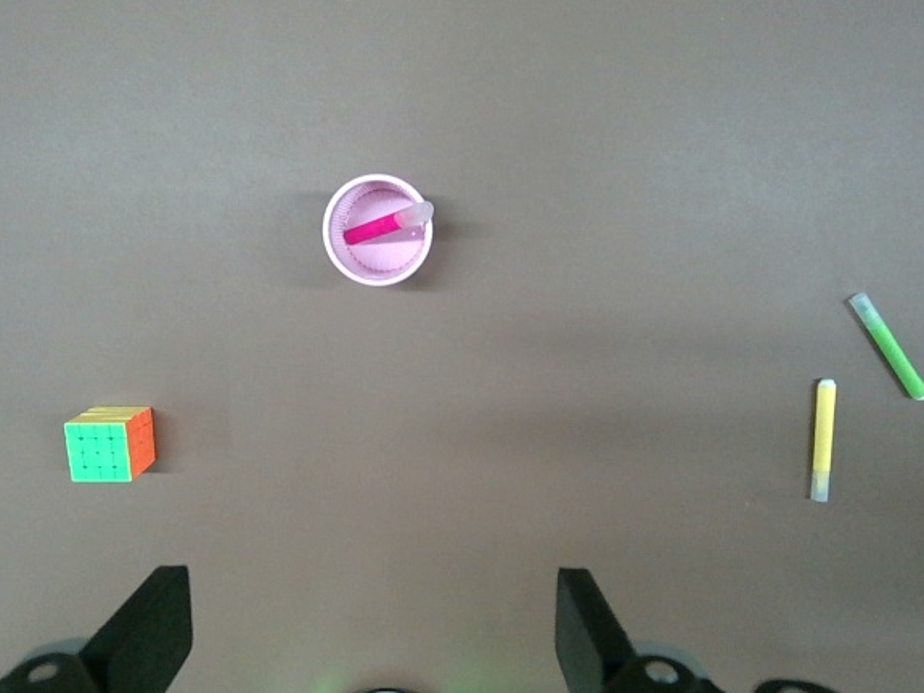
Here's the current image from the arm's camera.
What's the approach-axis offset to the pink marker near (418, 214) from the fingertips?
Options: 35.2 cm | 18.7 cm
35.2 cm
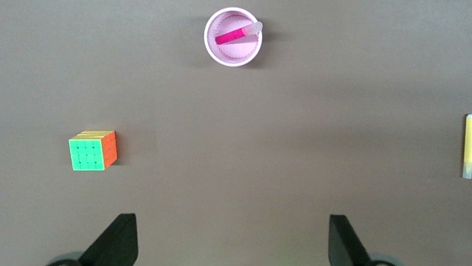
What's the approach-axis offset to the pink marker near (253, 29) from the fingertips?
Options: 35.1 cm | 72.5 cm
35.1 cm
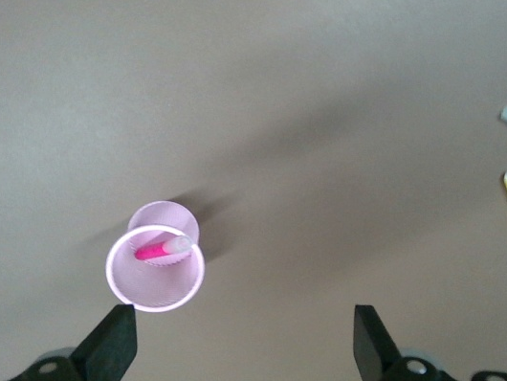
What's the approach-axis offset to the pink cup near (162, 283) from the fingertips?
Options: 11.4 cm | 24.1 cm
24.1 cm
